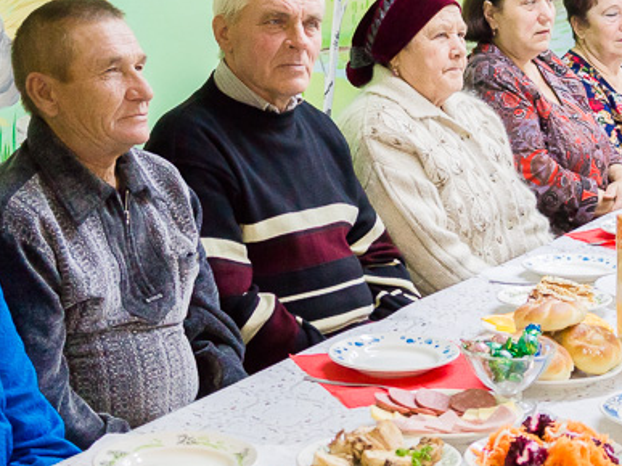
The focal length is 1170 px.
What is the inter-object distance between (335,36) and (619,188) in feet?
3.68

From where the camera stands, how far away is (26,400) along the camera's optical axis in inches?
71.8

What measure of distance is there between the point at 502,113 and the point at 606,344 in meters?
2.06

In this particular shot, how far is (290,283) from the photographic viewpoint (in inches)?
106

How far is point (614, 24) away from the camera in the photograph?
4.42m

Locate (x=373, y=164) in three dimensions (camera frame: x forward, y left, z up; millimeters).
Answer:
(3055, -164, 179)

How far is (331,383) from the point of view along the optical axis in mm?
1791

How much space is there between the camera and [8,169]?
2103 millimetres

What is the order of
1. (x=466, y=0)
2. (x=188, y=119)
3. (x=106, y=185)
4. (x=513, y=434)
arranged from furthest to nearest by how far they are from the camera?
(x=466, y=0) → (x=188, y=119) → (x=106, y=185) → (x=513, y=434)

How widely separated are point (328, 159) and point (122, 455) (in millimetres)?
1515

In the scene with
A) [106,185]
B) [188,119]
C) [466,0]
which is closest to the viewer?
[106,185]

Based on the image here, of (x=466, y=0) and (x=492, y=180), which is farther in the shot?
(x=466, y=0)

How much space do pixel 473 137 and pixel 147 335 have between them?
4.96 feet

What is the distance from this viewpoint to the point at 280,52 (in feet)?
8.84

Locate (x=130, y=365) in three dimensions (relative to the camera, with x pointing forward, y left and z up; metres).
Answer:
(2.15, 0.33, -0.24)

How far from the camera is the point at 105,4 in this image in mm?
2240

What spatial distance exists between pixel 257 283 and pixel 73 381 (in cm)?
64

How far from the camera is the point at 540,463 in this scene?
1355mm

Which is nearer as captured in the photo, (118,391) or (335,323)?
(118,391)

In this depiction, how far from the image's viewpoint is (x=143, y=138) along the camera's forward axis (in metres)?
2.17

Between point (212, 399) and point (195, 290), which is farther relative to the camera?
point (195, 290)

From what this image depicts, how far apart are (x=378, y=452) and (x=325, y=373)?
0.46 m

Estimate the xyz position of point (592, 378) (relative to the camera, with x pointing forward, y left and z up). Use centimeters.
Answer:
(173, -42, -21)
